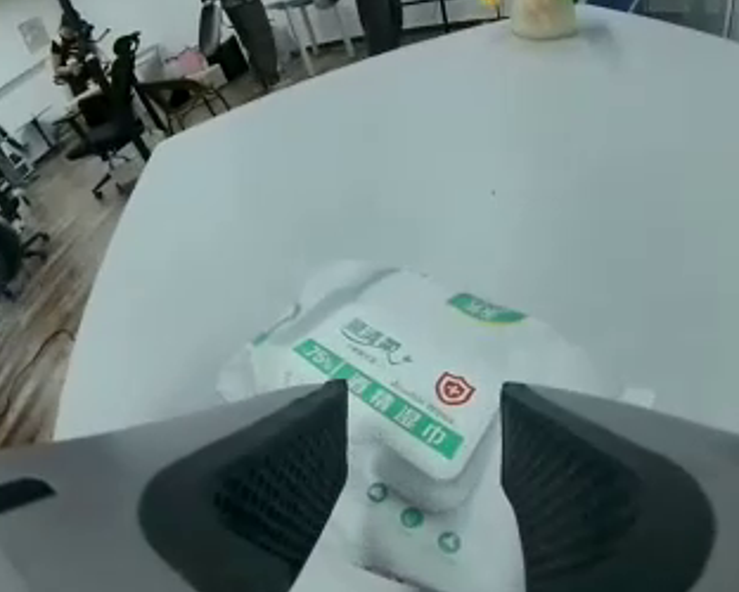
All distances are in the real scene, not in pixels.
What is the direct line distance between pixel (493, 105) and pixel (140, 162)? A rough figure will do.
Approximately 222 cm.
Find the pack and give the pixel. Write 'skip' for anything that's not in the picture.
(370, 330)
